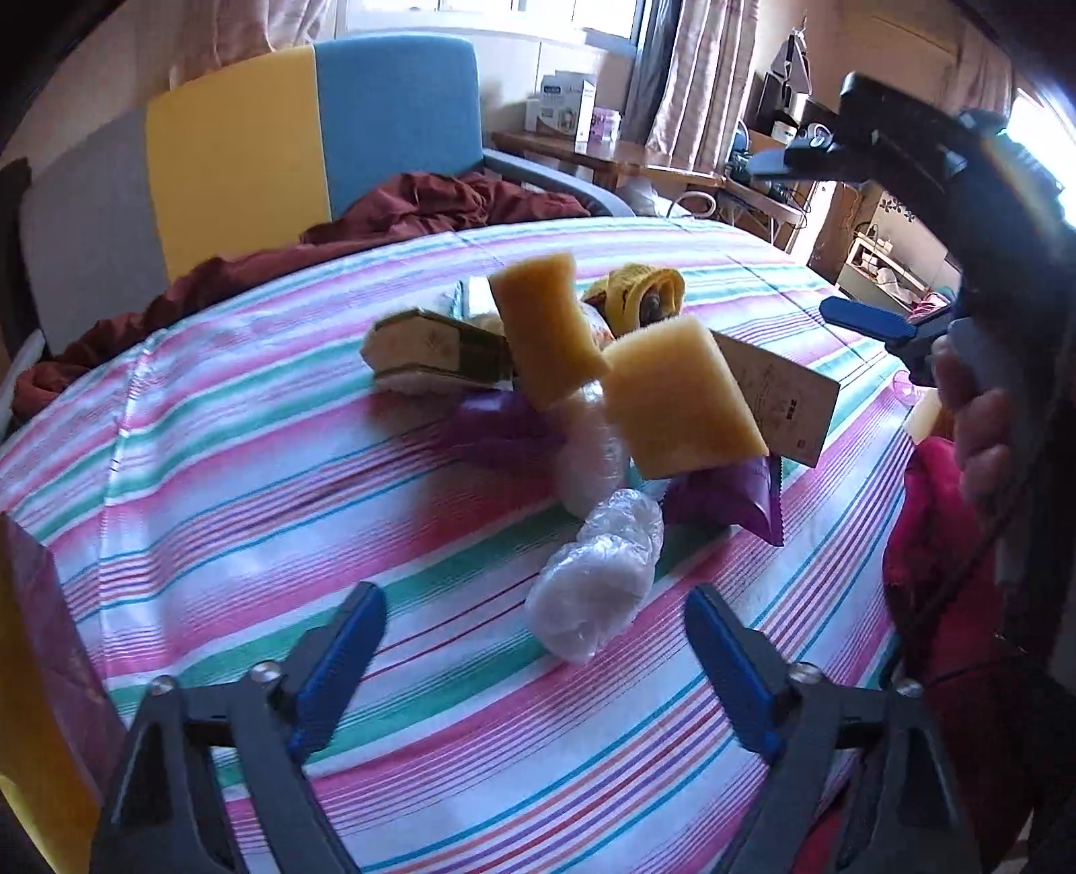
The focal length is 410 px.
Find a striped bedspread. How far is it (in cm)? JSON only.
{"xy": [210, 489], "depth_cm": 17.2}
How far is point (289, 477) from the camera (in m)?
0.185
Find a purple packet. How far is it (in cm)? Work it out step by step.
Location: (495, 429)
Endpoints: (445, 422), (561, 436)
Span in pixels = √((561 - 445)² + (436 - 422)²) = 117 px
True span ≈ 5.2 cm
Depth = focal length · true span / span in pixels = 410 · 5.2 / 117 = 18.2 cm
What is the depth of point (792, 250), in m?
1.587
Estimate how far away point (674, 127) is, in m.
1.079
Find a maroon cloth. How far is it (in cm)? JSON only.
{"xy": [412, 204], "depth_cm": 47.8}
